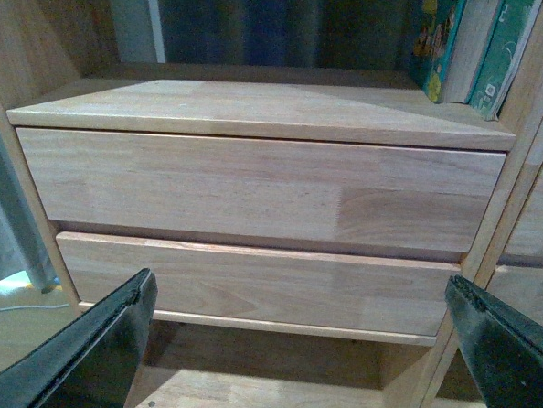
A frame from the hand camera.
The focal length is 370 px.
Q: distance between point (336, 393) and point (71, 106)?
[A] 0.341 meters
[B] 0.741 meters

[B] 0.741 meters

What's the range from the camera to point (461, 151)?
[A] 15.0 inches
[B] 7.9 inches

[A] 15.0 inches

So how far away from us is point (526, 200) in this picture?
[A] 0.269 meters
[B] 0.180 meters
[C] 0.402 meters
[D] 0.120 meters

[C] 0.402 meters

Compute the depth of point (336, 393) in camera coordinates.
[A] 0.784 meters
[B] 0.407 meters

[A] 0.784 meters

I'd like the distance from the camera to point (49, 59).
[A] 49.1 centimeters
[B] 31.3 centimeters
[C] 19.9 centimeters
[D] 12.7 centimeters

[A] 49.1 centimeters

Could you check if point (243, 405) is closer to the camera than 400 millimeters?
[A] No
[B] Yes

[A] No

